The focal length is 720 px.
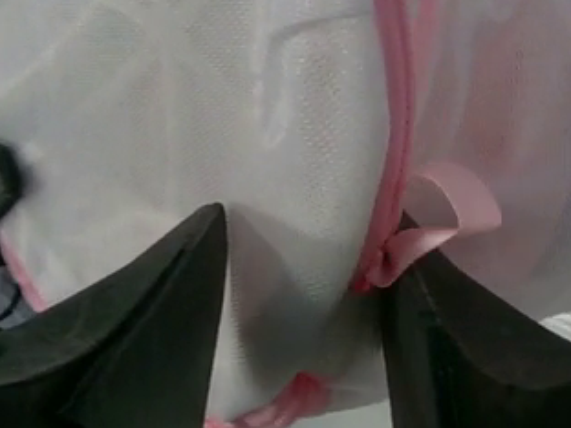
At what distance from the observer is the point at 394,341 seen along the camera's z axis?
0.365 feet

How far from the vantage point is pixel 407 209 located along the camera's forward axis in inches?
5.01

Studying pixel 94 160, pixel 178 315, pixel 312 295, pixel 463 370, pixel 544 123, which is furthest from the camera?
pixel 94 160

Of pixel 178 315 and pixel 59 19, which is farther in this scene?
pixel 59 19

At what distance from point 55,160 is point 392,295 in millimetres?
105

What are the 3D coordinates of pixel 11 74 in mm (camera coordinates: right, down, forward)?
(-69, -36, 184)

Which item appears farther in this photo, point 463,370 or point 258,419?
point 258,419

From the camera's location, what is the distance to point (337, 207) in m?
0.115

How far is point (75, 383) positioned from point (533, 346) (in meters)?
0.046

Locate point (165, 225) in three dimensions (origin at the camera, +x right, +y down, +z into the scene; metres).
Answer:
(-0.026, 0.002, 0.159)

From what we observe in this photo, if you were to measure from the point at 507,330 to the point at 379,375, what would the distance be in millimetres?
61

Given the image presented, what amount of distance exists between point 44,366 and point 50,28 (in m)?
0.120

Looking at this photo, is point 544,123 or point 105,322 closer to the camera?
point 105,322

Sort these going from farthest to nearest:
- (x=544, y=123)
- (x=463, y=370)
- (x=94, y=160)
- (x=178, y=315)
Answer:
(x=94, y=160) → (x=544, y=123) → (x=178, y=315) → (x=463, y=370)

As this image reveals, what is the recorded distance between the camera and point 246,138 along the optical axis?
128mm

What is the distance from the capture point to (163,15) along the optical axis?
5.54 inches

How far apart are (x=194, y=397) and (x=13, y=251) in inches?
4.16

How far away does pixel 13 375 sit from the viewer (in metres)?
0.064

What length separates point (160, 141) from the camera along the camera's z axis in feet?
0.502

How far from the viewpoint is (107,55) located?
15.8 cm

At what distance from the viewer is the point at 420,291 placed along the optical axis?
97 mm

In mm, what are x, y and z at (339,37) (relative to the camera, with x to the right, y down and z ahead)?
(8, -26, 105)

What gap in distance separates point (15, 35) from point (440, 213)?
117 millimetres
